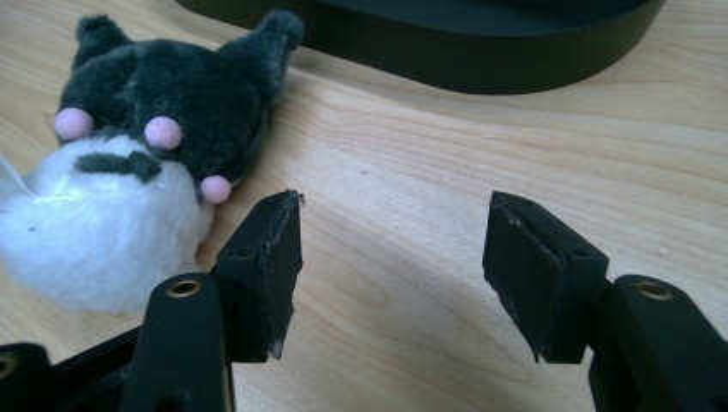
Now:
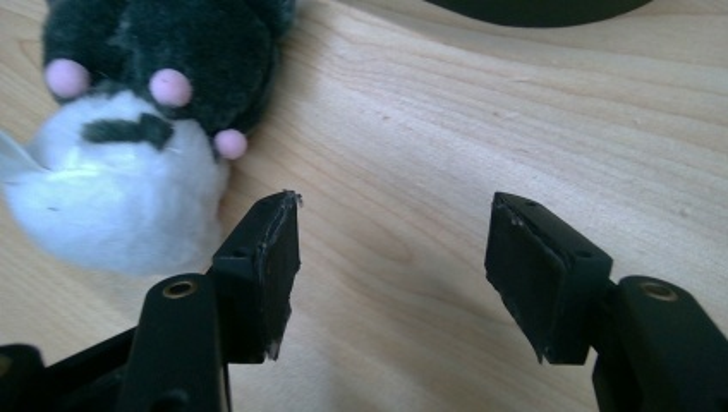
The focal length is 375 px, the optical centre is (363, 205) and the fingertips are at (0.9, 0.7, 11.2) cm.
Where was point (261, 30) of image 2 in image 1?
[252, 93]
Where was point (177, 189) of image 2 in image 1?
[155, 218]
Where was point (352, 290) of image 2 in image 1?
[326, 336]
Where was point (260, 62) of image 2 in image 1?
[248, 119]
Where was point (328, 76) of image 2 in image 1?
[314, 137]
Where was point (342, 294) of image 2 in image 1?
[316, 340]
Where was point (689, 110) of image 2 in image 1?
[647, 159]
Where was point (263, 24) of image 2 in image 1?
[254, 90]
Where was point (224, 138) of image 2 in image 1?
[209, 182]
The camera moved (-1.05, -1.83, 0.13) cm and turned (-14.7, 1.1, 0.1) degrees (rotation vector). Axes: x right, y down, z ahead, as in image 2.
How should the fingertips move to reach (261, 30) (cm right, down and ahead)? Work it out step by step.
In image 1: (252, 93)
Lens distortion: small
With the camera's turn undone = (252, 93) rotated by (14.7, -1.1, -0.1) degrees = (230, -24)
Parallax in y = -24 - 30 = -54 px
Pixels from centre = -24 - 205 = -229 px
Depth = (focal length · move down - pixels from centre · move ahead) / parallax = (375 · (-1.83) - (-229) · 0.13) / (-54) = (-686.25 - (-29.77)) / (-54) = -656.48 / (-54) = 12.2 cm
Right of the camera = (x - centre x) · depth / focal length = (261 - 363) · 12.2 / 375 = -3.3 cm
Down from the camera = (y - centre y) · depth / focal length = (30 - 205) · 12.2 / 375 = -5.7 cm
Offset = (right, down, depth) - fingertips = (-3.3, -5.7, 12.2) - (0.9, 0.7, 11.2) = (-4.2, -6.4, 1.0) cm
Between the fingers? no
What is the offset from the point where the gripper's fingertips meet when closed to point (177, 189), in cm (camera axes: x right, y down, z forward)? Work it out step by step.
In image 1: (155, 218)
Lens distortion: small
With the camera's turn undone = (155, 218) rotated by (14.7, -1.1, -0.1) degrees = (140, 120)
Parallax in y = 120 - 189 = -69 px
Pixels from centre = 120 - 205 = -85 px
Depth = (focal length · move down - pixels from centre · move ahead) / parallax = (375 · (-1.83) - (-85) · 0.13) / (-69) = (-686.25 - (-11.05)) / (-69) = -675.2 / (-69) = 9.8 cm
Right of the camera = (x - centre x) · depth / focal length = (177 - 363) · 9.8 / 375 = -4.9 cm
Down from the camera = (y - centre y) · depth / focal length = (189 - 205) · 9.8 / 375 = -0.4 cm
Offset = (right, down, depth) - fingertips = (-4.9, -0.4, 9.8) - (0.9, 0.7, 11.2) = (-5.8, -1.1, -1.4) cm
Between the fingers? no
